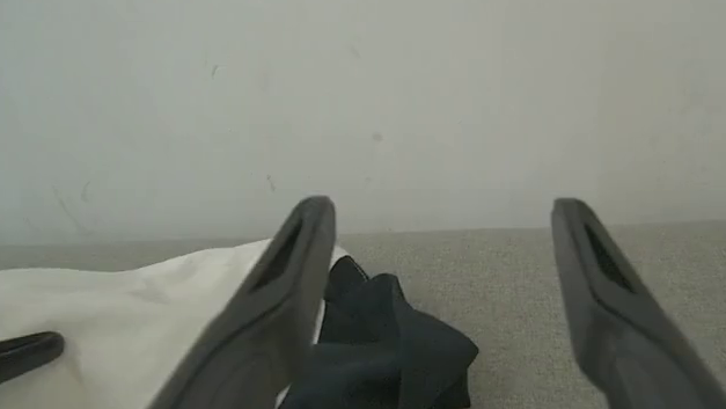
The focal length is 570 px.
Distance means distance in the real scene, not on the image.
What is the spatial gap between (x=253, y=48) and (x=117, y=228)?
0.299m

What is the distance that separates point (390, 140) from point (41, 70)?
0.377m

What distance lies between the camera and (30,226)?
759 millimetres

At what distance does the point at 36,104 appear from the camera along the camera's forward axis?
66.6cm

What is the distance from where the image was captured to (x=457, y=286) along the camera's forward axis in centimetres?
38.1

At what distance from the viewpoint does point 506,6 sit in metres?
0.479

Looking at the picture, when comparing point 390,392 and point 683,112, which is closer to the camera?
point 390,392

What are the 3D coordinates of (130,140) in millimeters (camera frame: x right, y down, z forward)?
(-248, -70, 656)

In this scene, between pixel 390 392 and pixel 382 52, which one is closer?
pixel 390 392

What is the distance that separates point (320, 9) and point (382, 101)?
0.331 ft

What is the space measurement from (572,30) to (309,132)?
0.276 meters

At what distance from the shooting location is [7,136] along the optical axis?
698 mm

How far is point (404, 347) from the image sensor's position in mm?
274

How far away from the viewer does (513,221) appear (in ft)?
1.896

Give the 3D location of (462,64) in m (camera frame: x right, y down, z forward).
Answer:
(0.092, -0.130, 0.514)

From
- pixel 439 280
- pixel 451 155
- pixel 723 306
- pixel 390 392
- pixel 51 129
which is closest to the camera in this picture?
pixel 390 392

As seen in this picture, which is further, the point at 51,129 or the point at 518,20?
the point at 51,129

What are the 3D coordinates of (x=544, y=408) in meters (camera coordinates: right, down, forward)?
(0.089, 0.100, 0.272)

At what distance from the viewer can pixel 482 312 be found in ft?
1.142

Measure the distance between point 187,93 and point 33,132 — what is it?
0.676 feet

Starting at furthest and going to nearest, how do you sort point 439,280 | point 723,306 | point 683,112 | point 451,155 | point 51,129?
point 51,129, point 451,155, point 683,112, point 439,280, point 723,306

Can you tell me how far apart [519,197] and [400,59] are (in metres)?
0.182

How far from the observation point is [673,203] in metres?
0.520
